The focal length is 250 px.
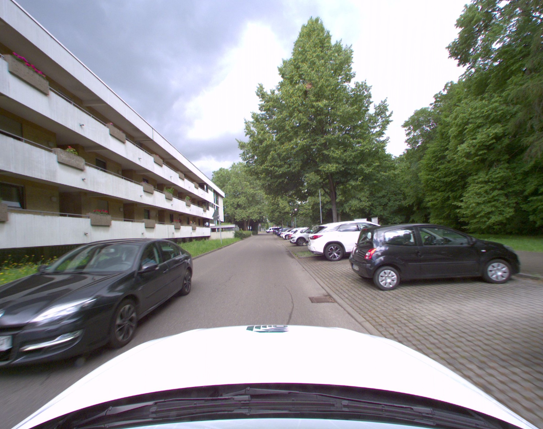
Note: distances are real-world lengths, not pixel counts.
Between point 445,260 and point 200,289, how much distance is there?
5.93 m

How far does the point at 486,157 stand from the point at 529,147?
2.83 m

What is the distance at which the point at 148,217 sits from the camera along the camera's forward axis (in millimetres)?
22623

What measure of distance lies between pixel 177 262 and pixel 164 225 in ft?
60.8

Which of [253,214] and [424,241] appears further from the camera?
[253,214]

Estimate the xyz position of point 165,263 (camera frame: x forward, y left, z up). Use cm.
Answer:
(500, 215, -98)

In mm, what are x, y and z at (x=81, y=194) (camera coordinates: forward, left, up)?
(14321, 11019, 1122)

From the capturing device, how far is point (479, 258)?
5.68 m

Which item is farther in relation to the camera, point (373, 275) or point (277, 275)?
point (277, 275)

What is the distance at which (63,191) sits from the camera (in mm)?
13758

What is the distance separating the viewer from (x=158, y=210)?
25984 mm

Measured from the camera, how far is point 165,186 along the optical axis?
26.7m

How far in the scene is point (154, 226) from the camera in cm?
1998

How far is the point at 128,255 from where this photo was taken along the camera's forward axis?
6147mm

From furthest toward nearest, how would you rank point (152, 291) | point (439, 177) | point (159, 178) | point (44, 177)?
point (439, 177), point (159, 178), point (44, 177), point (152, 291)

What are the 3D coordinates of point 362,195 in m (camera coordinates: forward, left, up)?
(39.65, -13.89, 2.76)

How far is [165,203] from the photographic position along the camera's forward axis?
22.8 m

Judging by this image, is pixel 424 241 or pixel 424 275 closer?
pixel 424 275

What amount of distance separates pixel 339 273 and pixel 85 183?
13015 millimetres

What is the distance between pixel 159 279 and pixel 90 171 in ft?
39.3

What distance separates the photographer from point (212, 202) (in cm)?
4300

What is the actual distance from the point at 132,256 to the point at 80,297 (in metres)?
2.94

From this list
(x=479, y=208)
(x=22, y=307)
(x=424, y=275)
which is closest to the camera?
(x=22, y=307)
